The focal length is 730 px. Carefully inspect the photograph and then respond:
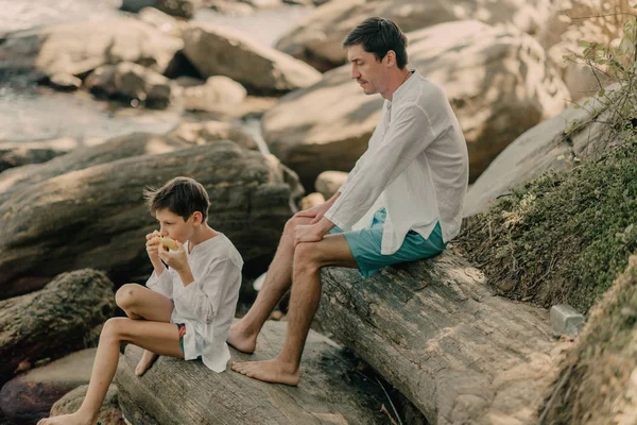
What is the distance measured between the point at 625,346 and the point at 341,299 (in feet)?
6.43

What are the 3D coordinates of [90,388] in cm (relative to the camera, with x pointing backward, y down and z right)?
(-375, 90, -116)

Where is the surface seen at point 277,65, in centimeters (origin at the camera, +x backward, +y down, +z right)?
(-1252, -251, -70)

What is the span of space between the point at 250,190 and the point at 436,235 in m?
2.72

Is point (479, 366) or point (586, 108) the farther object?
point (586, 108)

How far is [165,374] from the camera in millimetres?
3959

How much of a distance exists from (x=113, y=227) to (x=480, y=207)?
310 centimetres

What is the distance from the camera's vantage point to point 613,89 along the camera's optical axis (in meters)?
4.58

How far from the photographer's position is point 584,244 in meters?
3.71

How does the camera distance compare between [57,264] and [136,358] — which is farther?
[57,264]

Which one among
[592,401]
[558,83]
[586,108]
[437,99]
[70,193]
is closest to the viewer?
[592,401]

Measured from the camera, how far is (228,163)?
21.0 ft

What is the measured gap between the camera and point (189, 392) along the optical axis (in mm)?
3812

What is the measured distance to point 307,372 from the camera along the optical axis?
4289 millimetres

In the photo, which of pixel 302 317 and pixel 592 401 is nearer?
pixel 592 401

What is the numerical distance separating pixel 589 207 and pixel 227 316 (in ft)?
6.51

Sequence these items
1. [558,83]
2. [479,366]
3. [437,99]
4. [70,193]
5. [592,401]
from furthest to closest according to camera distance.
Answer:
[558,83] → [70,193] → [437,99] → [479,366] → [592,401]

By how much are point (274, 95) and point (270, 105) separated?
14.6 inches

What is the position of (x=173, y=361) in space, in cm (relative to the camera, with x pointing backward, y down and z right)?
(-396, 81, -78)

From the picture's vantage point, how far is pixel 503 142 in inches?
314

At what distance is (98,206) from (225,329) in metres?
2.65

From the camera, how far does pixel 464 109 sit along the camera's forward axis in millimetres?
7891

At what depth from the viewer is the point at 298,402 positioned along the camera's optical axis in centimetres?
382
